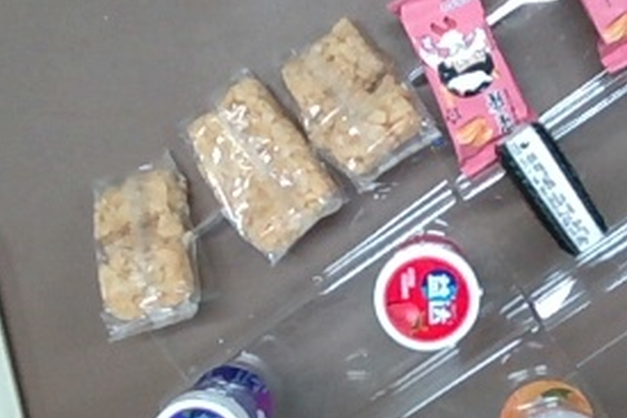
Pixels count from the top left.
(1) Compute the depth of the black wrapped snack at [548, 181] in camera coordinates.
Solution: 46.8 cm
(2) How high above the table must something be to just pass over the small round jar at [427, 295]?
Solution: 17.0 cm
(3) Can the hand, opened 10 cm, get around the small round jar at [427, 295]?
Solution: yes
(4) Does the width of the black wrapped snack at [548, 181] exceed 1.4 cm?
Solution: yes
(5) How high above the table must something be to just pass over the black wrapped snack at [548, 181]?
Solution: 14.5 cm
